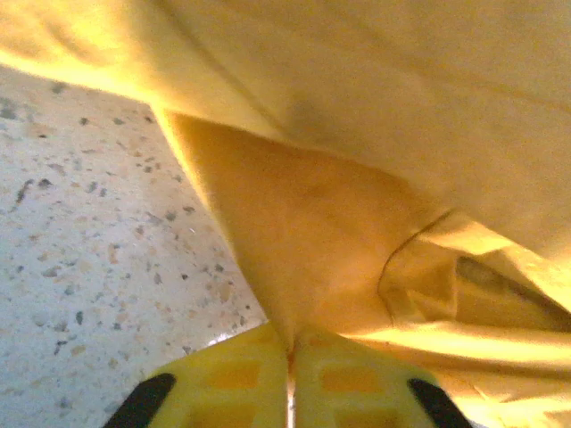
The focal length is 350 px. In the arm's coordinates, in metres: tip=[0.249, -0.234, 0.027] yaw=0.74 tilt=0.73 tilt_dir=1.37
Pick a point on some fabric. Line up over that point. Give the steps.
Fabric: pixel (351, 137)
Where the gripper would land: (257, 321)
Gap right in the picture: about 0.016 m
Gap up in the picture: about 0.055 m
Picture right, in the arm's axes = (cos(yaw), sin(yaw)) = (cos(0.74), sin(0.74)) = (0.738, 0.674)
Picture up, in the arm's axes = (-sin(yaw), cos(yaw)) = (-0.674, 0.738)
Move = gap right * picture right + gap up * picture up = 0.016 * (0.738, 0.674) + 0.055 * (-0.674, 0.738) = (-0.025, 0.051) m
New position = tip + move = (0.249, -0.234) + (-0.025, 0.051) = (0.224, -0.183) m
Distance to move = sqrt((-0.025)^2 + 0.051^2) = 0.057 m
Lined up to begin with (within 0.02 m)? 0.057 >= 0.02, so no
